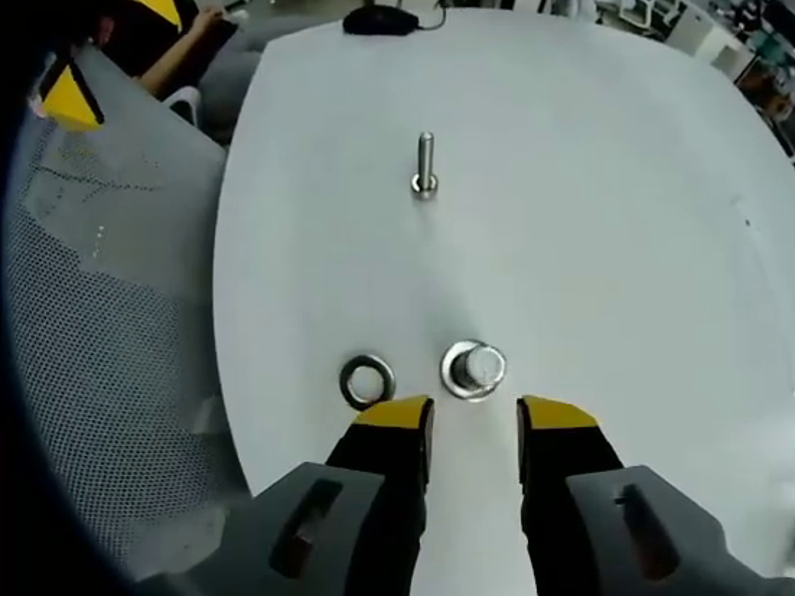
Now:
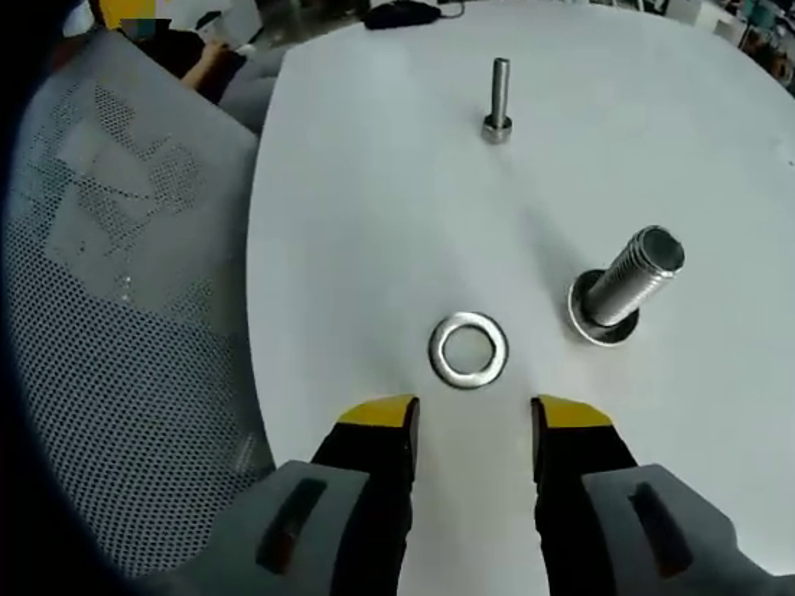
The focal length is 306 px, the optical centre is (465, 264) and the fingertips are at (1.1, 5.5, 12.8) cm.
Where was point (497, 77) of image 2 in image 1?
[422, 148]
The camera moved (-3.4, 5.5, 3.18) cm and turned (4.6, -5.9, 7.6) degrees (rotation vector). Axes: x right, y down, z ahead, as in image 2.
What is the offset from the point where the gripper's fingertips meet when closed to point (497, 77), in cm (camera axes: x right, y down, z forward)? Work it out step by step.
Match in image 1: (422, 148)
Lens distortion: too large to triangulate
Depth ≈ 15.2 cm
Right of the camera ≈ 1.8 cm
Down from the camera ≈ -10.8 cm
From the fingertips = (right, down, depth) − fingertips = (1.8, -10.8, 15.2) − (1.1, 5.5, 12.8) = (0.7, -16.3, 2.4) cm
Between the fingers? no
